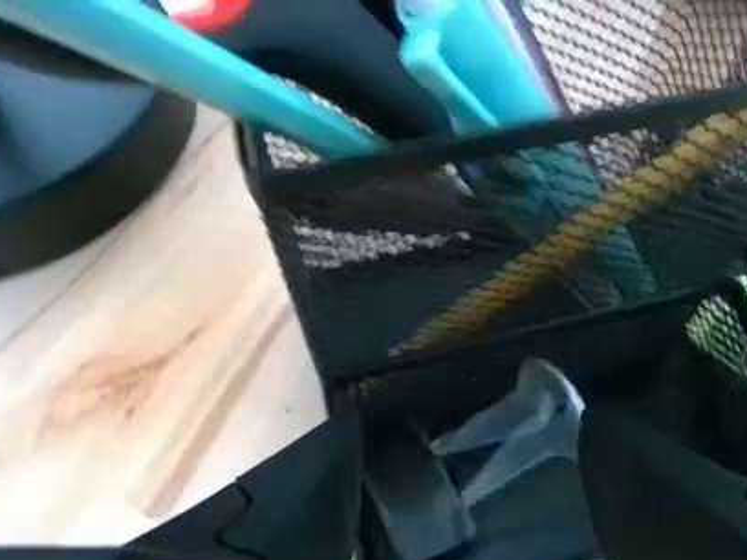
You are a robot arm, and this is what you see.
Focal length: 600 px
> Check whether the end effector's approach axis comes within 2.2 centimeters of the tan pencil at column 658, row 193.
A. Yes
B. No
B
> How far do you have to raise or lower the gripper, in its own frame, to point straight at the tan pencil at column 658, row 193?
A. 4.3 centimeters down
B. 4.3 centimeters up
B
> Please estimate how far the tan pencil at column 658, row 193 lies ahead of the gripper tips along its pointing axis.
1.4 centimeters
